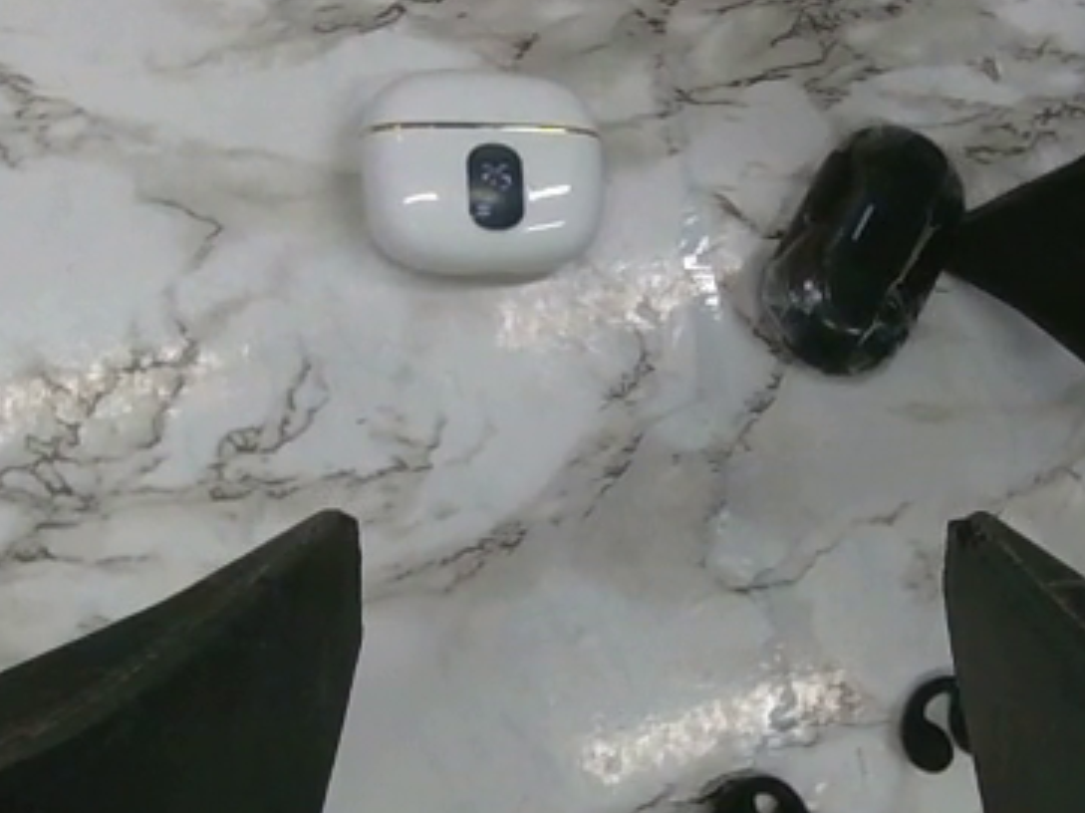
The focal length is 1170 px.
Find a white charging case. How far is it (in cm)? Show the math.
Location: (479, 159)
Opposite edges: (363, 174), (602, 174)
Size in the image = 602 − 363 = 239 px
Real size ≈ 5.2 cm
Distance from the camera = focal length × real size / size in the image = 1170 × 5.2 / 239 = 25.5 cm
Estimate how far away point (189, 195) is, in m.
0.255
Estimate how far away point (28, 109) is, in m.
0.245
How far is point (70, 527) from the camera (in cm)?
24.2
